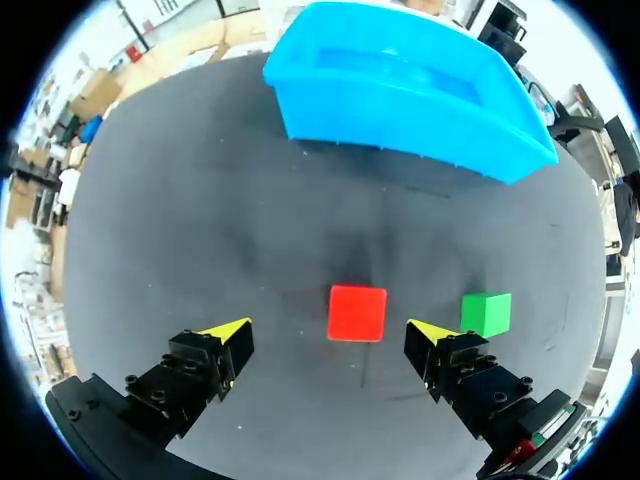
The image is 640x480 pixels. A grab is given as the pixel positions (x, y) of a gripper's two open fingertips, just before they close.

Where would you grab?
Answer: [[310, 306], [391, 308]]

